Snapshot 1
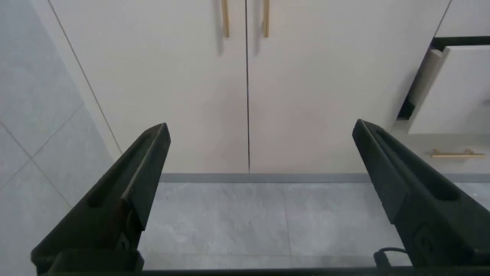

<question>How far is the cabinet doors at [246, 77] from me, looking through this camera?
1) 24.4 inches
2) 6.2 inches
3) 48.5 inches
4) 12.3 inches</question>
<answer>1</answer>
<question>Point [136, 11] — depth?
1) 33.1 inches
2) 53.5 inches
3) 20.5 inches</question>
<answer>3</answer>
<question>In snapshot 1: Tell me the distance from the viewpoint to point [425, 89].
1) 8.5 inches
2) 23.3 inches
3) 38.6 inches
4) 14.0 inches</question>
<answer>2</answer>
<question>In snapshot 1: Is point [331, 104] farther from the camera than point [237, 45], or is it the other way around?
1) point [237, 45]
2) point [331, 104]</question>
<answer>2</answer>
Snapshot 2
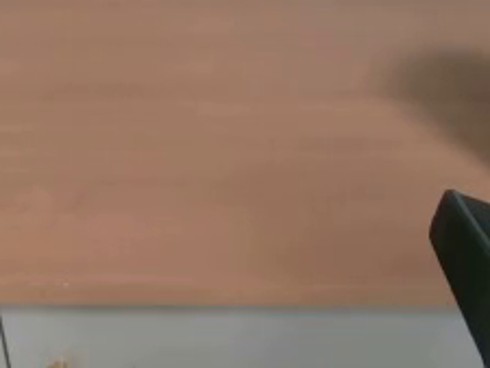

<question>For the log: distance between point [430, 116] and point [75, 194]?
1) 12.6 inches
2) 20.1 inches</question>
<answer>1</answer>
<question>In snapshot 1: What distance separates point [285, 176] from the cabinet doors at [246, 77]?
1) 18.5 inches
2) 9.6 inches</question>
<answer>1</answer>
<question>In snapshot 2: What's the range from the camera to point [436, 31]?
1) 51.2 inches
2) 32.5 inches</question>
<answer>2</answer>
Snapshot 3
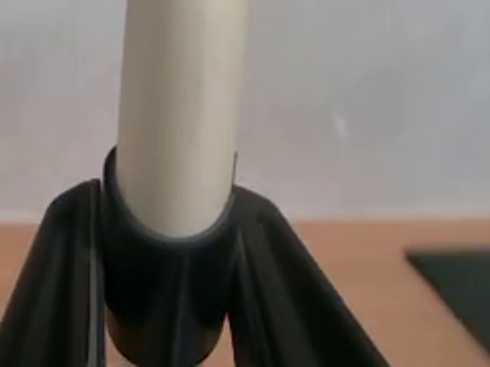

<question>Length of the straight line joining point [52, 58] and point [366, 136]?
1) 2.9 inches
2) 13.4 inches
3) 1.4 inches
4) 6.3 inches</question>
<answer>2</answer>
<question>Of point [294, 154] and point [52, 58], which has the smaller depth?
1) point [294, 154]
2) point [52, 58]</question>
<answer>2</answer>
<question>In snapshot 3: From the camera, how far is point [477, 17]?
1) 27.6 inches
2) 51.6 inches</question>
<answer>1</answer>
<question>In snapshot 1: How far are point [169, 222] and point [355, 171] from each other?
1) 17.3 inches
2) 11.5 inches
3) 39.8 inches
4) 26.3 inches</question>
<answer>4</answer>
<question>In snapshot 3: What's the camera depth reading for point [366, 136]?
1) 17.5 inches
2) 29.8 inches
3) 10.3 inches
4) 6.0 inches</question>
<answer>2</answer>
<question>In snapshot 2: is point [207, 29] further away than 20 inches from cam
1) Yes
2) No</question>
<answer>1</answer>
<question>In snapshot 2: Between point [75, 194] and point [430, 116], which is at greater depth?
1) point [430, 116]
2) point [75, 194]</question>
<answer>1</answer>
